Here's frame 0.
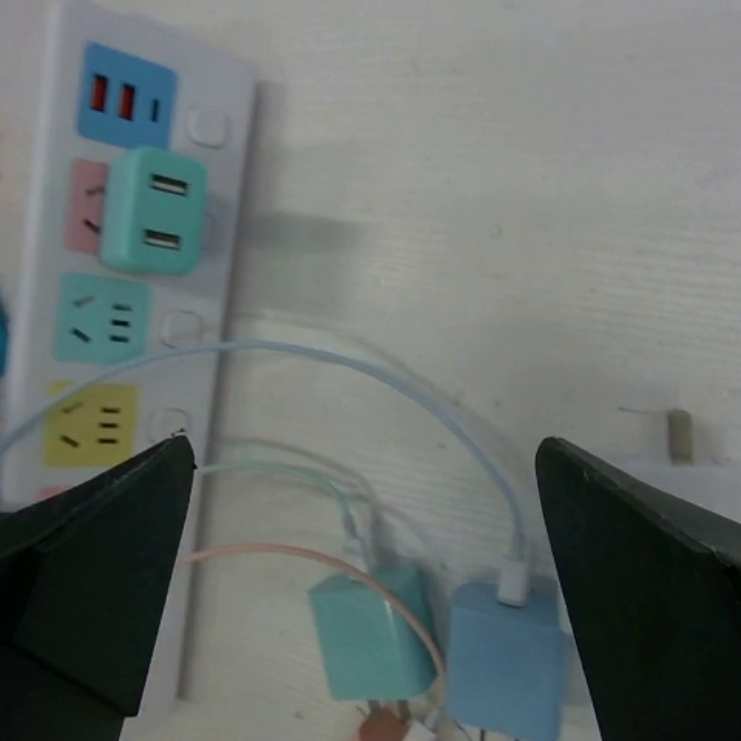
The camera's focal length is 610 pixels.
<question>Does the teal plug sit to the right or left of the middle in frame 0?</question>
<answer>Left</answer>
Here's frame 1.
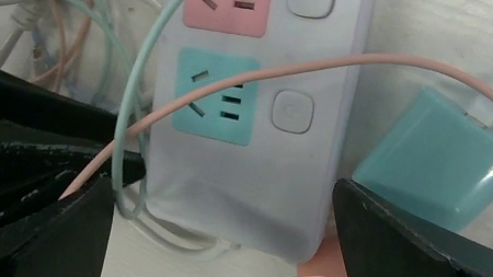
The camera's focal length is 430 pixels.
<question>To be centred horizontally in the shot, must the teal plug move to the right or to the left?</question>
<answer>Left</answer>
